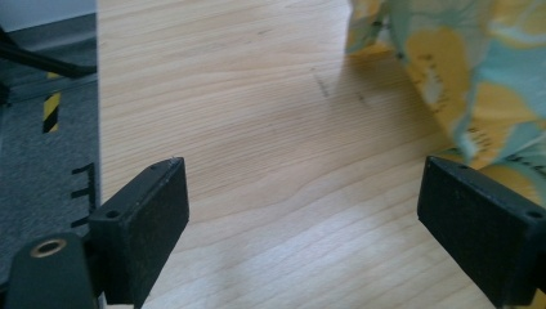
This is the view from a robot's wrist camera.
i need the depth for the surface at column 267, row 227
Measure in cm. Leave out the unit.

14.2

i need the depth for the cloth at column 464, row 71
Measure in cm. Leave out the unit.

12.9

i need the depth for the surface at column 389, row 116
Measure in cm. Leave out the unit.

17.5

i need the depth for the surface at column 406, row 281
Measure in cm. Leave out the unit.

12.6

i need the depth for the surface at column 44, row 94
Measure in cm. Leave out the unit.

95.8

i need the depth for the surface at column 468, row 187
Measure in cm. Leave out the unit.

7.6

